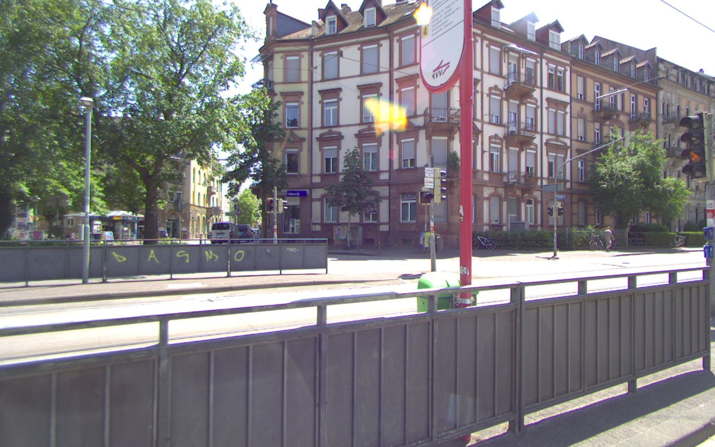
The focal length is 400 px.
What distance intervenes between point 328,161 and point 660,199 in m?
25.5

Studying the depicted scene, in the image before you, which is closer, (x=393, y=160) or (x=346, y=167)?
(x=346, y=167)

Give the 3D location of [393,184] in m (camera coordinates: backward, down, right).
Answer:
(-29.55, -2.74, 2.66)

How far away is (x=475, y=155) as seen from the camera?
2934 cm

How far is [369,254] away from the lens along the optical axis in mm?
21476

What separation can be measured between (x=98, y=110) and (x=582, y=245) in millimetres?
29705

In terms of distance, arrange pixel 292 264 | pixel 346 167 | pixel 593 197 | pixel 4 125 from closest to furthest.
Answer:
pixel 292 264
pixel 4 125
pixel 346 167
pixel 593 197

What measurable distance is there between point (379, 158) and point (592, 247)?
51.5 feet

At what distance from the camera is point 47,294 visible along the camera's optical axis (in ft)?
25.7

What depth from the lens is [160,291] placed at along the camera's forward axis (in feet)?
28.6

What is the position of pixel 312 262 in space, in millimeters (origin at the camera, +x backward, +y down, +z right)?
(-12217, 1124, -1335)

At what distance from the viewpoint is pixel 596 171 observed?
102ft

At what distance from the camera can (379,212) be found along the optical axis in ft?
99.0

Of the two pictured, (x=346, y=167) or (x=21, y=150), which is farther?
(x=346, y=167)

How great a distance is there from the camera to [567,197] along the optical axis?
3474 centimetres

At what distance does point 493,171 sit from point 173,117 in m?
22.6

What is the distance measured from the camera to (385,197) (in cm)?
3004

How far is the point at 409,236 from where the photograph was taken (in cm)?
2849

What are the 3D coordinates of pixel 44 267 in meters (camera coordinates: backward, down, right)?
(-9.36, 0.95, -7.04)

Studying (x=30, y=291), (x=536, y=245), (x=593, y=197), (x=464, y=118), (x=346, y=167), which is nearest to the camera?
(x=464, y=118)

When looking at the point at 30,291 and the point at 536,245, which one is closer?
the point at 30,291

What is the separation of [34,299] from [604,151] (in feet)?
116

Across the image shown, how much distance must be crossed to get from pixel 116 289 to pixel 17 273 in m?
2.62
